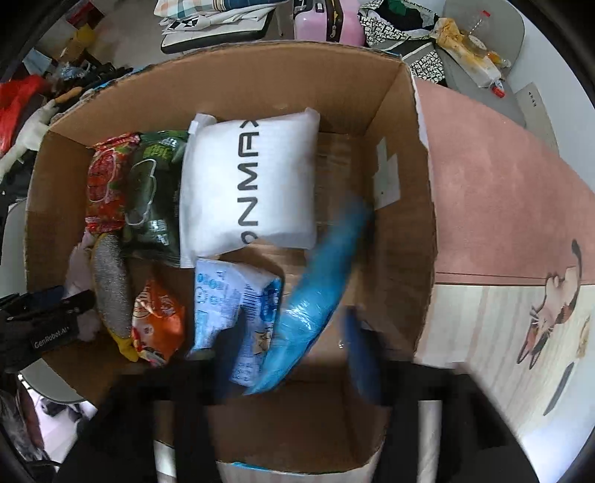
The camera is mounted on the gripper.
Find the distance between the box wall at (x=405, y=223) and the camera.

Measured from the camera, the box wall at (x=405, y=223) is 4.3 in away.

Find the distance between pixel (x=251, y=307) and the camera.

Measured from the camera, pixel (x=251, y=307) is 6.4 in away.

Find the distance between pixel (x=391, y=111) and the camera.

Measured from the camera, pixel (x=391, y=111) is 4.5 in away.

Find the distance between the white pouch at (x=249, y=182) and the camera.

Measured from the camera, the white pouch at (x=249, y=182) is 5.2 in away.

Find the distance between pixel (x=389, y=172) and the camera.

Measured from the camera, pixel (x=389, y=172) is 5.0 in away.

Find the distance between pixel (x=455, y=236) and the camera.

Measured from the camera, pixel (x=455, y=236) is 7.4 in away.

